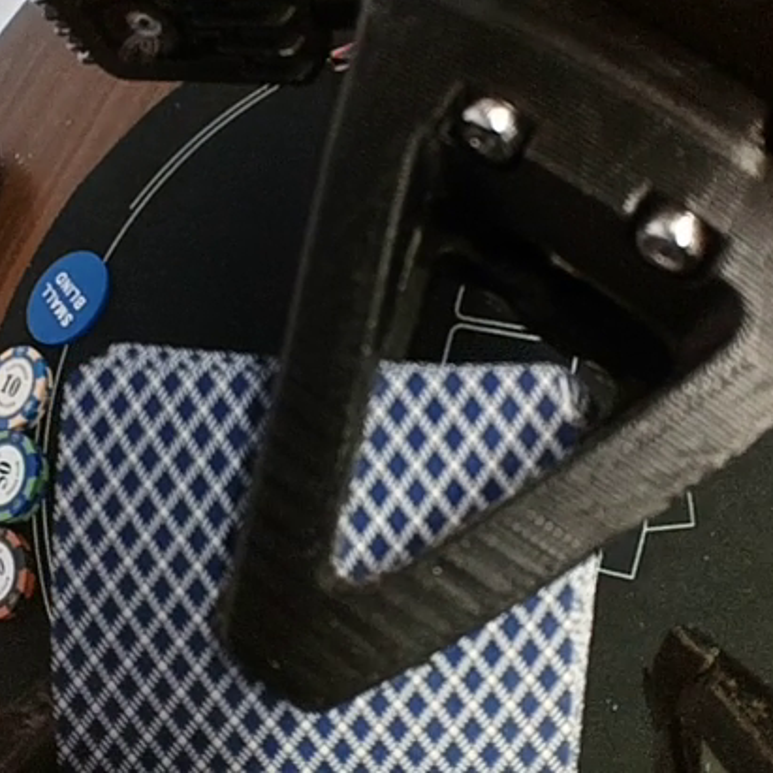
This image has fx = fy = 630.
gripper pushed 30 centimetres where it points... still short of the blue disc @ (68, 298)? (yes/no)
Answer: no
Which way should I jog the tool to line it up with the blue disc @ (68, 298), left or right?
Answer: left
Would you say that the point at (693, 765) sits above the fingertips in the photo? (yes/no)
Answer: no
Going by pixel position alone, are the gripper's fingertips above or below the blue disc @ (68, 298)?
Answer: below
